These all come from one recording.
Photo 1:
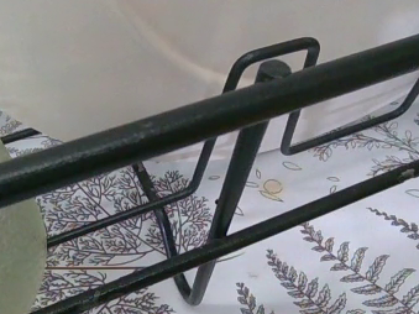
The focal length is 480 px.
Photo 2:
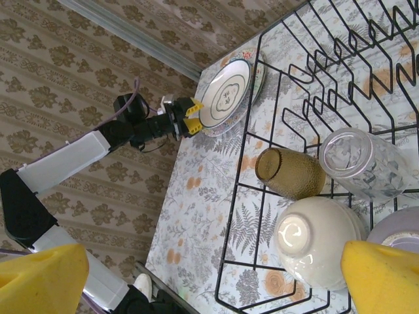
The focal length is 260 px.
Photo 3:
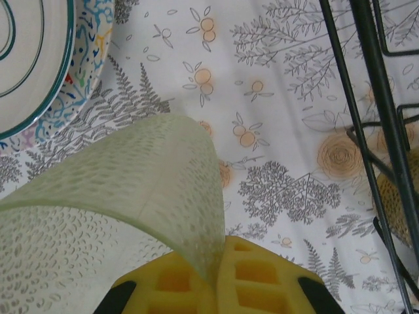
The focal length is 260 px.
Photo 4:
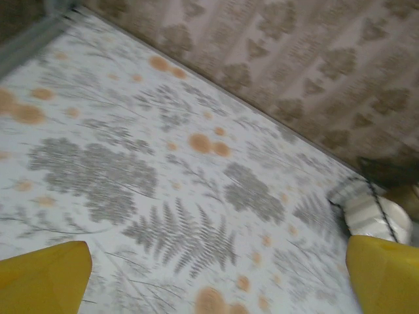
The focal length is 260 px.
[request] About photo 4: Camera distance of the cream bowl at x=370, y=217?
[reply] 44.8 cm.
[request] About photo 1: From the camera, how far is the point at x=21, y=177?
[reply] 6.2 cm.
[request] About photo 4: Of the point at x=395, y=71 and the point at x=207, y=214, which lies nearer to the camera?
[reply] The point at x=207, y=214.
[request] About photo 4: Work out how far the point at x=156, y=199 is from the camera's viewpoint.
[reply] 34.4 cm.
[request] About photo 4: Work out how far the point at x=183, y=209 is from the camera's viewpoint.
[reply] 35.5 cm.
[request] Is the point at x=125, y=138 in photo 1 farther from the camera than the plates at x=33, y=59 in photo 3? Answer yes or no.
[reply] No.
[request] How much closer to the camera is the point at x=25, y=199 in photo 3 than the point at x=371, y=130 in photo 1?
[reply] 16.5 cm.
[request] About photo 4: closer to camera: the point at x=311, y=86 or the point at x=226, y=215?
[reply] The point at x=226, y=215.
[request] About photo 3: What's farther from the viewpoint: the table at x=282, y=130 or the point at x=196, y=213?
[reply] The table at x=282, y=130.
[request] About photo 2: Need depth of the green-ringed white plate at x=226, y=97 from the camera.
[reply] 68.9 cm.
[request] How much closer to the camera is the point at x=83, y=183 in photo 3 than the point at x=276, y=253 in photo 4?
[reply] 32.6 cm.
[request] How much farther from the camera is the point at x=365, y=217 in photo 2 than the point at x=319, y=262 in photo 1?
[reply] 14.4 cm.
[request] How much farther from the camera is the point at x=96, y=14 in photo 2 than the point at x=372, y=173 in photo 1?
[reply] 59.8 cm.
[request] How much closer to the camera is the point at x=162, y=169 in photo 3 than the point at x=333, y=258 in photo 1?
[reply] 10.0 cm.
